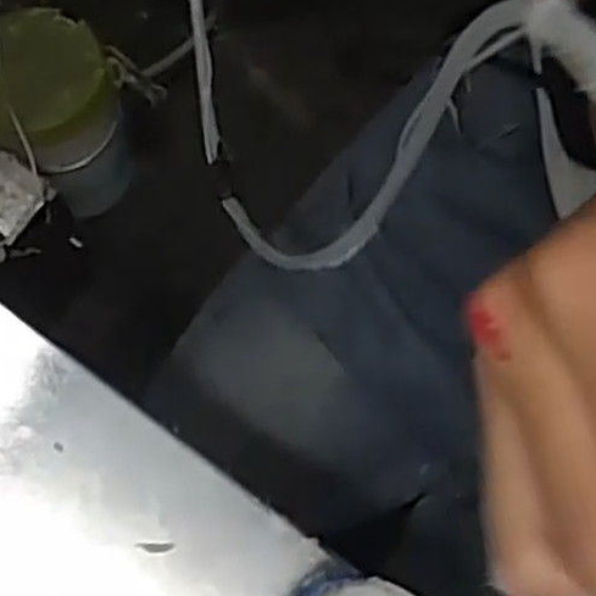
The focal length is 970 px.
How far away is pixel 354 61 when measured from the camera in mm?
1228

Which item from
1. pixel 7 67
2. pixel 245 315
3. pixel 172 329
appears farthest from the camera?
pixel 172 329

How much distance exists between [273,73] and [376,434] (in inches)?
28.88

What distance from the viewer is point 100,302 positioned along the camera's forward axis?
119.3 centimetres

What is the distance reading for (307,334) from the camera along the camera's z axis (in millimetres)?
560

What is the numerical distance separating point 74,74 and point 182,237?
733mm

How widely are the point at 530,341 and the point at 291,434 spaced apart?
15.07 inches

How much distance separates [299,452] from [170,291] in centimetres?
68.2

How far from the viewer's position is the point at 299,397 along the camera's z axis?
560 mm

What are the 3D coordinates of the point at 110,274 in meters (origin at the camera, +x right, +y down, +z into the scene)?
(-0.232, -0.029, 1.188)

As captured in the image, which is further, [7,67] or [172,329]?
[172,329]

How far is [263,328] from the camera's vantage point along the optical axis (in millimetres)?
577

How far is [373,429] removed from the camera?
58.0cm

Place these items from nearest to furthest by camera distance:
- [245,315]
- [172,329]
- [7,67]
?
[7,67] → [245,315] → [172,329]

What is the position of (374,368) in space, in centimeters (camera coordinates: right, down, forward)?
(4.2, 3.8, 55.6)

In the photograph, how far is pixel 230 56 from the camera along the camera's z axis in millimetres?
1216

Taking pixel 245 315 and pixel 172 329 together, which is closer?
pixel 245 315

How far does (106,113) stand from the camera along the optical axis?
1.635 feet

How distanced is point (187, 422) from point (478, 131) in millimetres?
234

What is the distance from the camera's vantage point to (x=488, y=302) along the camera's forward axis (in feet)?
0.68

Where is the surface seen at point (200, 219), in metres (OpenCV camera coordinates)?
(-0.123, -0.099, 1.213)
